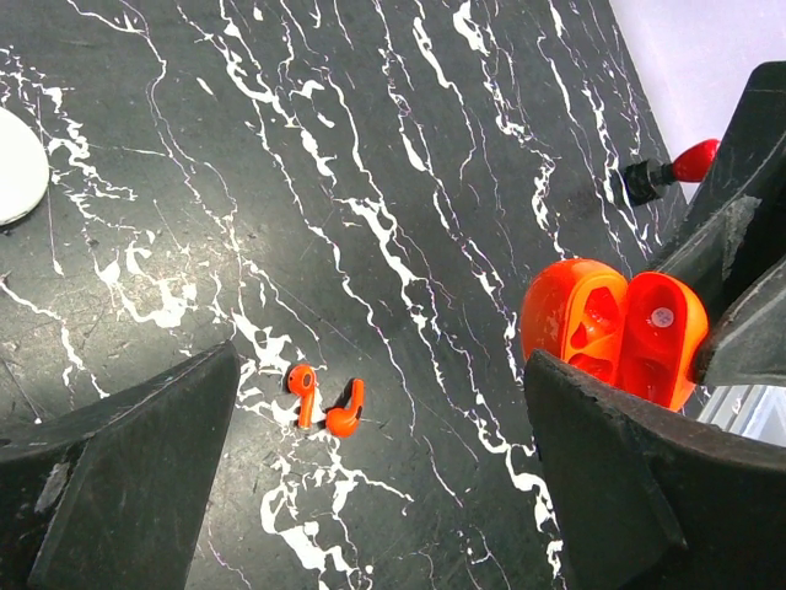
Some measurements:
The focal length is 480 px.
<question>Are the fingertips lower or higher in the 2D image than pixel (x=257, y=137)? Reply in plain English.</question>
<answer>The fingertips are lower in the 2D image.</answer>
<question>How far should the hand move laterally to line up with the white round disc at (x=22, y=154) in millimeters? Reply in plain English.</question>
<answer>About 143 millimeters to the left, I think.</answer>
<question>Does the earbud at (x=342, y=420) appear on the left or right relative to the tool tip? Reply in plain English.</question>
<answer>That's left.</answer>
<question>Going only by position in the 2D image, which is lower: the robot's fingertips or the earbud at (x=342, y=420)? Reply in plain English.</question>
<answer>In the 2D image, the earbud at (x=342, y=420) appears lower than the robot's fingertips.</answer>
